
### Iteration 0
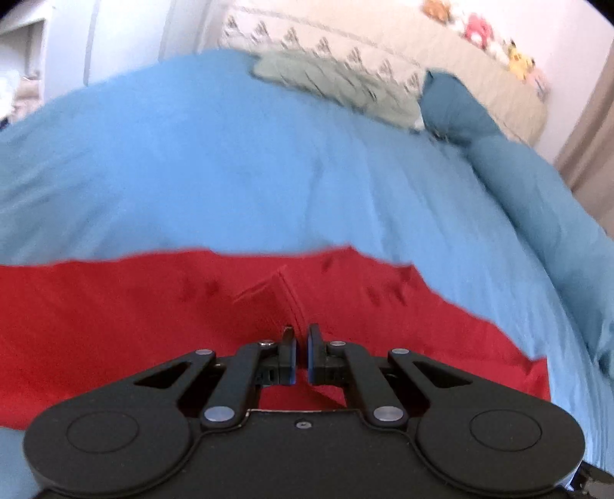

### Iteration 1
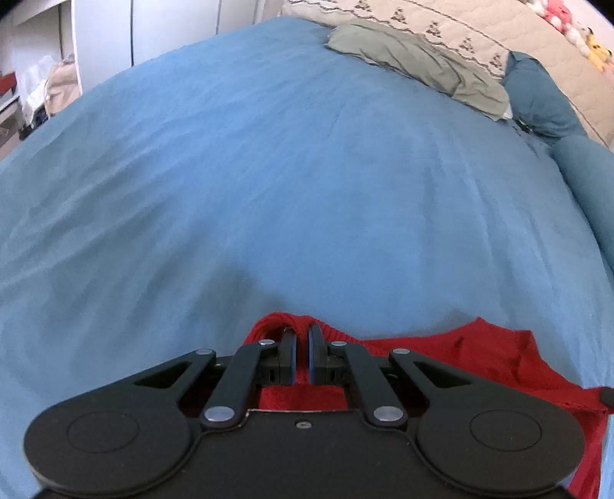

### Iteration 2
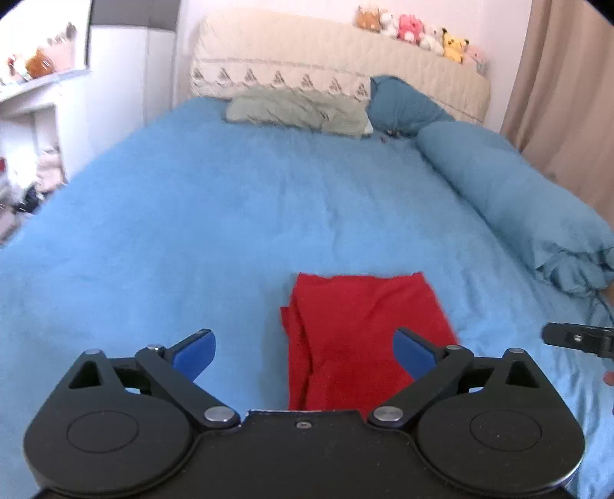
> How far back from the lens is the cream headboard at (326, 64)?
~1.237 m
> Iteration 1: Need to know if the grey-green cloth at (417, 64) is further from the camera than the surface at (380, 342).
Yes
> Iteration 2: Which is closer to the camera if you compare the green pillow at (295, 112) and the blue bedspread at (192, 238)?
The blue bedspread
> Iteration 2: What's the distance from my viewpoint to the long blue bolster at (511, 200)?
~0.596 m
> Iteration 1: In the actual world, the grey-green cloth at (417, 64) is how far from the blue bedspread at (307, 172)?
~0.702 m
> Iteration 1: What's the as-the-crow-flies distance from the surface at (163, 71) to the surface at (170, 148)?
~0.254 m
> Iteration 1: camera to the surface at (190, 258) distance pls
~0.206 m
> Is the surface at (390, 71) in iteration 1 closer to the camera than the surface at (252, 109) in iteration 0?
No
